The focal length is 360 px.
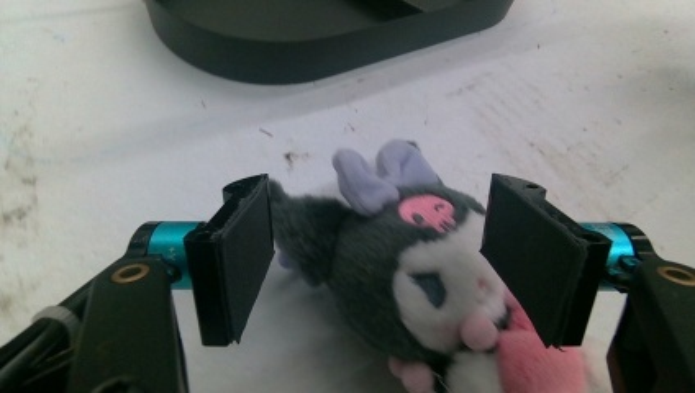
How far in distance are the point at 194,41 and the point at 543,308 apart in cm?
20.0

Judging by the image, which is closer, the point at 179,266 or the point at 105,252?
the point at 179,266

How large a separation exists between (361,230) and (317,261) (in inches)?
0.83

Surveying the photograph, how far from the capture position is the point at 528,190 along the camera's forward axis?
9.3 centimetres

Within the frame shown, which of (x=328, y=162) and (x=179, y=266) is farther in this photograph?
(x=328, y=162)

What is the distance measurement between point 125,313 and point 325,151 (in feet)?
0.471

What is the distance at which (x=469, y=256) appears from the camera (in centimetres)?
11.5

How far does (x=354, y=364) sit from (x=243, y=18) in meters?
0.221

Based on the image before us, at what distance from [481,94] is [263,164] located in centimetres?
15.2

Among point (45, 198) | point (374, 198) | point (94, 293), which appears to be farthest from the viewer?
point (45, 198)

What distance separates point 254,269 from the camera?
0.293 ft

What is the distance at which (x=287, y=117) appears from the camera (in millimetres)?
199

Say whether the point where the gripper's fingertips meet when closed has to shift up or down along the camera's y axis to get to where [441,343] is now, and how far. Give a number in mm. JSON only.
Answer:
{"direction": "down", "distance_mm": 34}

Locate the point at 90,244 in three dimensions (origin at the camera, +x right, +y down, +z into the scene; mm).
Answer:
(-108, 20, 148)

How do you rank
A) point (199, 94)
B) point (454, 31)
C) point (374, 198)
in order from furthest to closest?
point (454, 31) → point (199, 94) → point (374, 198)

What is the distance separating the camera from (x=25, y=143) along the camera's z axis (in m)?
0.167

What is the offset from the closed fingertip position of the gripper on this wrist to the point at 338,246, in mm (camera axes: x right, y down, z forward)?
(-13, 10, 11)

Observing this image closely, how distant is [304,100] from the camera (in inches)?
8.17

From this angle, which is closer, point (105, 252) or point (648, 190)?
point (105, 252)

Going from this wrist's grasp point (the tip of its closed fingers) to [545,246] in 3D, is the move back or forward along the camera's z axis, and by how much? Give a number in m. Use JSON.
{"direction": "back", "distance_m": 0.033}

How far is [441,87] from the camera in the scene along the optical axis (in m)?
0.233

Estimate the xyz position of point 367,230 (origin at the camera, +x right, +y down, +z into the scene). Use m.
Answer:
(0.008, 0.013, 0.136)

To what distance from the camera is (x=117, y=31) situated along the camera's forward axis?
213 millimetres

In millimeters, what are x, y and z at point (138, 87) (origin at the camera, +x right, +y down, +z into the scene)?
(-115, -60, 194)

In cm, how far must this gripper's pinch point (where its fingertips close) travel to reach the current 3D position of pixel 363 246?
2.1

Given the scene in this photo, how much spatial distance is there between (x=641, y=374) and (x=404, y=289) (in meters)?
0.056

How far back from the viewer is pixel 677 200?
0.701 ft
